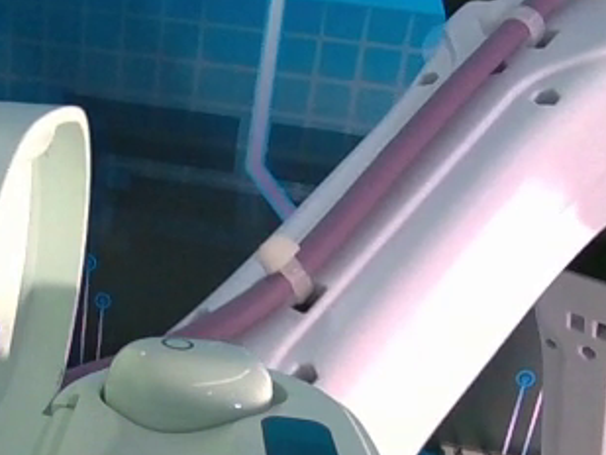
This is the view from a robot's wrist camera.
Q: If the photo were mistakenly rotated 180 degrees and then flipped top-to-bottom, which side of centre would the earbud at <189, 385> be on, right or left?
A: right
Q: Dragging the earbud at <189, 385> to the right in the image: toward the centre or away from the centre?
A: toward the centre
